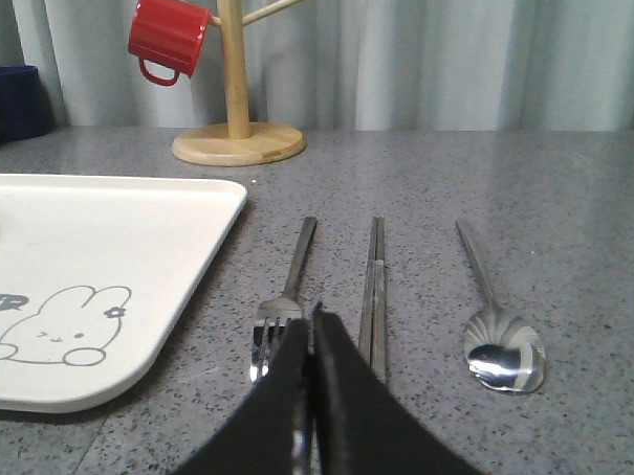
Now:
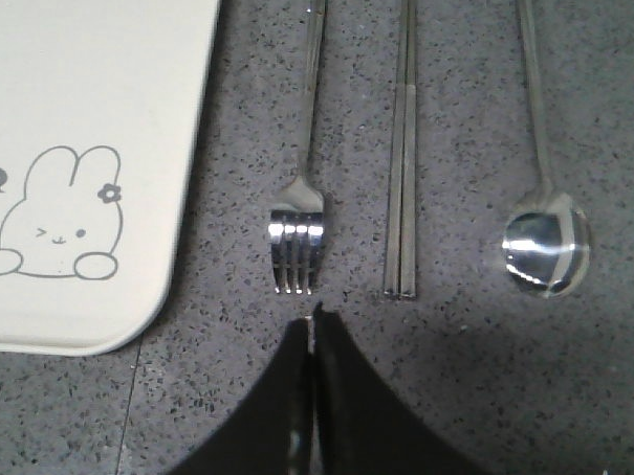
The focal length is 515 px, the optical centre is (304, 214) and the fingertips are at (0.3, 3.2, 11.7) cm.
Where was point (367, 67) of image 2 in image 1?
[345, 254]
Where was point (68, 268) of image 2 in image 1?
[58, 357]
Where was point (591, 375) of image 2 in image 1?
[568, 453]
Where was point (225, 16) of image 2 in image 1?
[238, 227]
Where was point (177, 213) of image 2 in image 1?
[169, 322]
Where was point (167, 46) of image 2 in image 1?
[189, 239]
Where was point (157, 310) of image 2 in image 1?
[132, 381]
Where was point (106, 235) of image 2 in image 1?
[101, 337]
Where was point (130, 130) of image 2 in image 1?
[145, 278]
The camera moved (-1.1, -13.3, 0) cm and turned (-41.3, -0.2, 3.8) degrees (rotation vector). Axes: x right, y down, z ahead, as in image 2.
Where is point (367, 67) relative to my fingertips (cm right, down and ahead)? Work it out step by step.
Same point in image 1: (345, 254)
Lens distortion: small
With the camera's turn undone = (345, 254) rotated by (41.3, 0.2, -3.8) degrees = (346, -176)
Shift in y = -176 - 67 = -243 px
Pixels from centre = -176 - 214 = -390 px
Depth = (focal length × move down - pixels from centre × move ahead) / shift = (515 × (-13.3) - (-390) × 0) / (-243) = (-6849.5 - 0) / (-243) = -6849.5 / (-243) = 28.2 cm
Right of the camera = (x - centre x) × depth / focal length = (367 - 304) × 28.2 / 515 = 3.4 cm
Down from the camera = (y - centre y) × depth / focal length = (67 - 214) × 28.2 / 515 = -8.0 cm
From the fingertips = (right, down, depth) - fingertips = (3.4, -8.0, 28.2) - (0.3, 3.2, 11.7) = (3.1, -11.2, 16.5) cm
Is that point where the fingertips would close? no
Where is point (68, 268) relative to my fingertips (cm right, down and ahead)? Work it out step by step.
Same point in image 1: (58, 357)
Lens distortion: small
With the camera's turn undone = (58, 357) rotated by (41.3, 0.2, -3.8) degrees = (43, -16)
Shift in y = -16 - 268 = -284 px
Pixels from centre = -16 - 214 = -230 px
Depth = (focal length × move down - pixels from centre × move ahead) / shift = (515 × (-13.3) - (-230) × 0) / (-284) = (-6849.5 - 0) / (-284) = -6849.5 / (-284) = 24.1 cm
Right of the camera = (x - centre x) × depth / focal length = (68 - 304) × 24.1 / 515 = -11.0 cm
Down from the camera = (y - centre y) × depth / focal length = (268 - 214) × 24.1 / 515 = 2.5 cm
From the fingertips = (right, down, depth) - fingertips = (-11.0, 2.5, 24.1) - (0.3, 3.2, 11.7) = (-11.3, -0.7, 12.4) cm
Is that point where the fingertips would close? no
